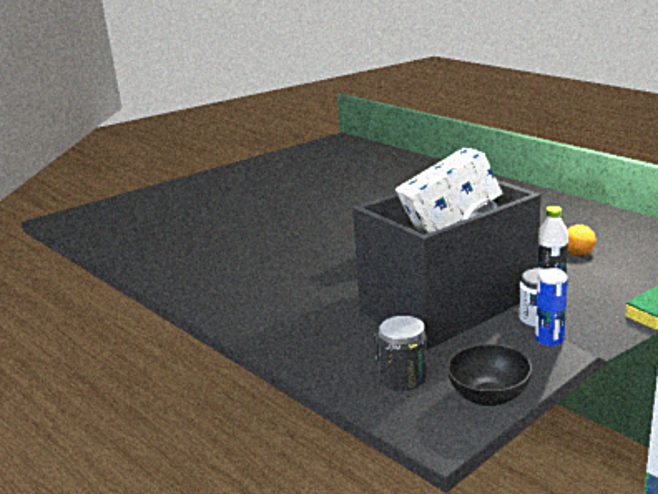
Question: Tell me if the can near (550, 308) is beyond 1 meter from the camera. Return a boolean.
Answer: true

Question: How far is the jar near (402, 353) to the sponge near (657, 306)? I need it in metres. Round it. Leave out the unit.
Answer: 0.5

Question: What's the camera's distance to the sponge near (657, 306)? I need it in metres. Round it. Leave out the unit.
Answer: 1.4

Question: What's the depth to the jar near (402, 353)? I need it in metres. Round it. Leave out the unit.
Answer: 1.2

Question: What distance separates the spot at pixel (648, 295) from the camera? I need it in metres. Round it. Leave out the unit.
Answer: 1.4

